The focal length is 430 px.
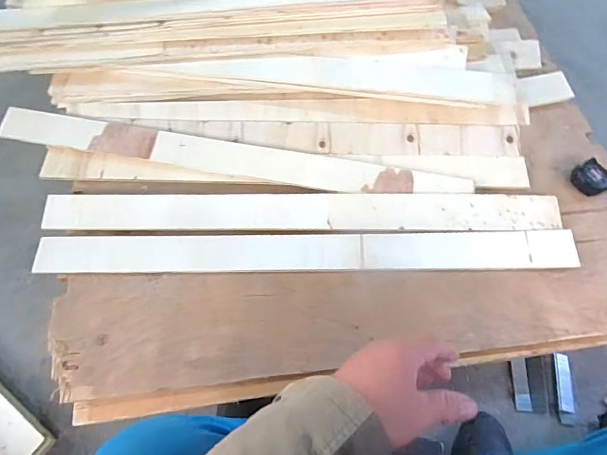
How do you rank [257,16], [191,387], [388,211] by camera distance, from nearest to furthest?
[191,387], [388,211], [257,16]

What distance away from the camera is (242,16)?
0.915m

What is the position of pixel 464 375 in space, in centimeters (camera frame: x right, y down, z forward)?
(31.5, 29.1, 84.2)

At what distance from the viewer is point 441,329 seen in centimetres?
73.9

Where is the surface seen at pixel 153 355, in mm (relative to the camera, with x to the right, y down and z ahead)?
(-257, 221, 738)

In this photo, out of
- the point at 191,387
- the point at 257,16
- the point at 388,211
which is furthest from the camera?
the point at 257,16

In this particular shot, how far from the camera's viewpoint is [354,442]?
1.024ft

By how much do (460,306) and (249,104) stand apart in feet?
1.976

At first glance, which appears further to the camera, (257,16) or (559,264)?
(257,16)

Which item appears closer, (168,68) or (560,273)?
(560,273)

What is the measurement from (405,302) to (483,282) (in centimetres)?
14.5

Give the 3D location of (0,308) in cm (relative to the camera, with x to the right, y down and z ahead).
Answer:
(-70.7, 19.0, 100.1)

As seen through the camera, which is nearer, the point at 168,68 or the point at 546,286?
the point at 546,286

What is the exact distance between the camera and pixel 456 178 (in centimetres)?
84.6

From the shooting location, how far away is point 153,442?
40.1 cm

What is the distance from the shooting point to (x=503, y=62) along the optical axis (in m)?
0.947

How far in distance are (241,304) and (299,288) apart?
0.108 metres

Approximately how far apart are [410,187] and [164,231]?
0.493 meters

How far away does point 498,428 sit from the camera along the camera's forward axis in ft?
2.592

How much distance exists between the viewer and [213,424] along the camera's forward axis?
0.426 metres

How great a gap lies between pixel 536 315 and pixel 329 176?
451mm

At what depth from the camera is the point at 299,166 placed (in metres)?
0.888

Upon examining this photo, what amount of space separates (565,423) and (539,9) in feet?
4.448
